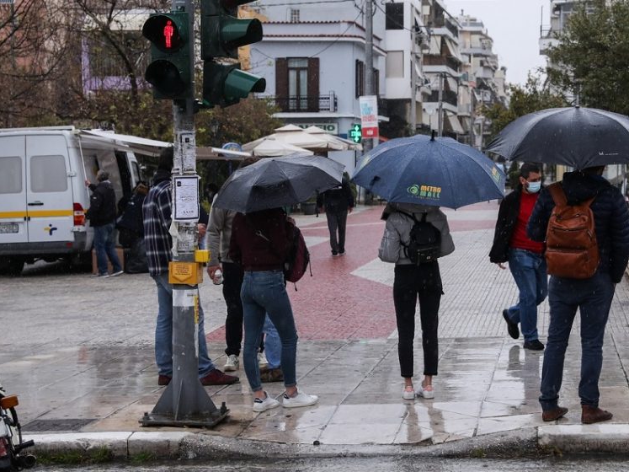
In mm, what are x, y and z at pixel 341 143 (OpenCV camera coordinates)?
(871, -2981, 33367)

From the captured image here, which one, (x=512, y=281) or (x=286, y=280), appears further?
(x=512, y=281)

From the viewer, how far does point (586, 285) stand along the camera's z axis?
670 centimetres

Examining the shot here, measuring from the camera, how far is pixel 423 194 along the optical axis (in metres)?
7.31

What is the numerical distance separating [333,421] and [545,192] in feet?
7.18

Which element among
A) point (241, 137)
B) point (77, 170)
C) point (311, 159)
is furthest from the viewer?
point (241, 137)

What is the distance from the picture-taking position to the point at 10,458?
5.61 m

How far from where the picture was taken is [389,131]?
60.7 m

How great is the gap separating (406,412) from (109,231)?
36.9ft

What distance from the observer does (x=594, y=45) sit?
2786 centimetres

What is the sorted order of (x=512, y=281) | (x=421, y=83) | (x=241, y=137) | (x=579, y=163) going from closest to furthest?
1. (x=579, y=163)
2. (x=512, y=281)
3. (x=241, y=137)
4. (x=421, y=83)

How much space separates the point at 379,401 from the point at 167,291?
198cm

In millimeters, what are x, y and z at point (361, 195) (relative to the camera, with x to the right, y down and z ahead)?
(2060, -1784, 45071)

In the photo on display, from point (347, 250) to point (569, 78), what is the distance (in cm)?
1336

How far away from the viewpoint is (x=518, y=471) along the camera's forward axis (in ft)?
20.5

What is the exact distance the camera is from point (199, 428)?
23.8 ft

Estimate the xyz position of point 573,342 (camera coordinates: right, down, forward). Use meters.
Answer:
(2.51, 1.03, 9.95)

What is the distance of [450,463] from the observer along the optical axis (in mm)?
6470

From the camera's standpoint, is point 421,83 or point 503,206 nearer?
point 503,206

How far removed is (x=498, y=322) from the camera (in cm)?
1158

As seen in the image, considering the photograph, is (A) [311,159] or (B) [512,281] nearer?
(A) [311,159]

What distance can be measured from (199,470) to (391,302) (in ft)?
23.4

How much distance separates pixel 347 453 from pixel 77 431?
1991mm
